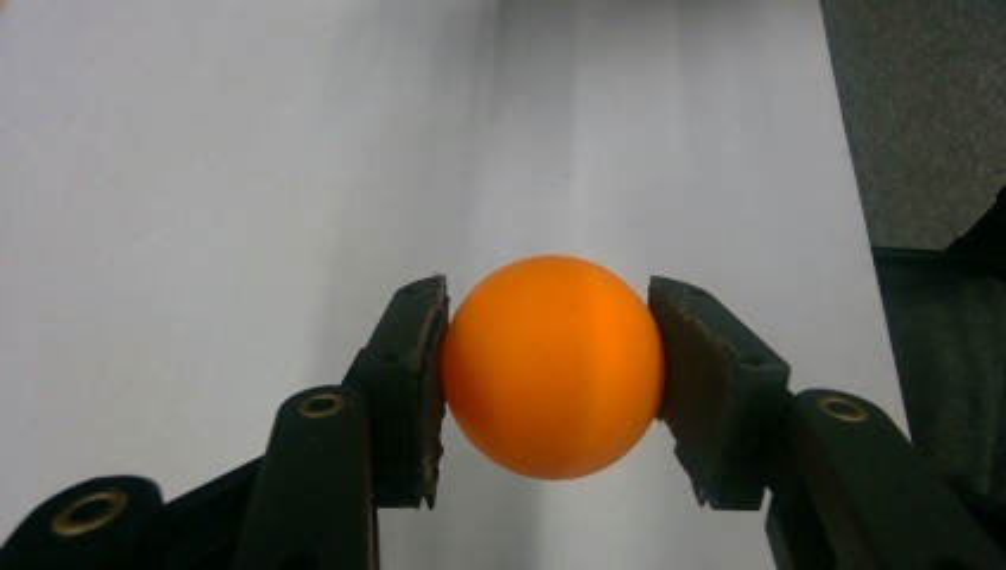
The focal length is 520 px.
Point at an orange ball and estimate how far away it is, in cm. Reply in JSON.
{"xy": [554, 355], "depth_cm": 8.0}
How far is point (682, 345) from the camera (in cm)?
8.5
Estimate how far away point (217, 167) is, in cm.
27.3
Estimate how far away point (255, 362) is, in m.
0.232
